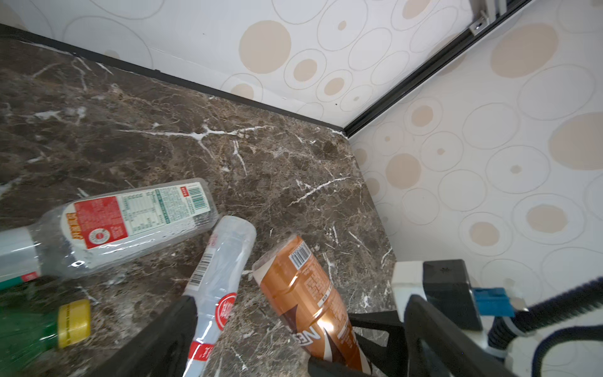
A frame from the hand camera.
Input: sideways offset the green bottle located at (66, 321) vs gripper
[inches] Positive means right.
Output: -7.0
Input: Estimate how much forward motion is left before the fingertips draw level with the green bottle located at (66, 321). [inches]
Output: 1.5
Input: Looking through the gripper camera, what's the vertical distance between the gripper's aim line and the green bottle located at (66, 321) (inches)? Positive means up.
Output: -2.7
